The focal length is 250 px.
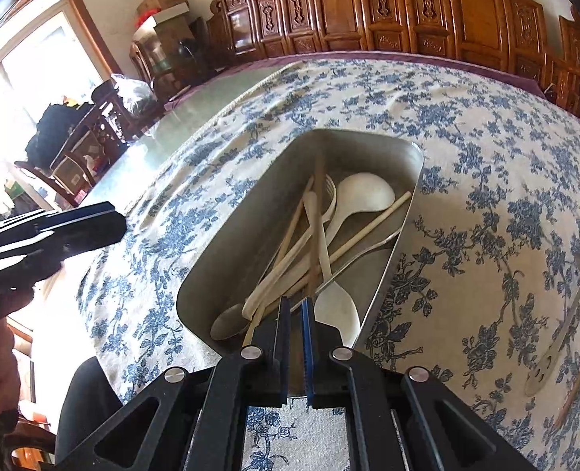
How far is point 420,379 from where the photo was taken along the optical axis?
0.197 feet

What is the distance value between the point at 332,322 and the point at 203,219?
198mm

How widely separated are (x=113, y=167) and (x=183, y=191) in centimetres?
49.2

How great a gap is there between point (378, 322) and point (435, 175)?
0.164 meters

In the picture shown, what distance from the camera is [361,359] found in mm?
74

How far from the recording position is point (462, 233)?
174mm

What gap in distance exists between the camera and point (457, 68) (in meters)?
0.617

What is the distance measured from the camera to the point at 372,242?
19.5 cm

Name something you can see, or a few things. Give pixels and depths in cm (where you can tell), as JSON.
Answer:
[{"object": "metal tray", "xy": [233, 255], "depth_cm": 19.4}, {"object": "metal slotted spoon", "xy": [563, 326]}]

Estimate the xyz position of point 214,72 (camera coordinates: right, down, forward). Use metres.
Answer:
(-0.554, -1.194, 1.434)

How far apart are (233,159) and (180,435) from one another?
0.343m

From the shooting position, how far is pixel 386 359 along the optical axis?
14.1 centimetres

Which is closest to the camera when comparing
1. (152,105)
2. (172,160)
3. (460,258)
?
(460,258)

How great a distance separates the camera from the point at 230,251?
0.191 m

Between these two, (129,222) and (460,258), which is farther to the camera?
(129,222)

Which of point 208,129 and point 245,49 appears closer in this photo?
point 208,129

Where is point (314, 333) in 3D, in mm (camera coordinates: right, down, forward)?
(10, 39, 91)

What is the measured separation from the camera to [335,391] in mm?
65
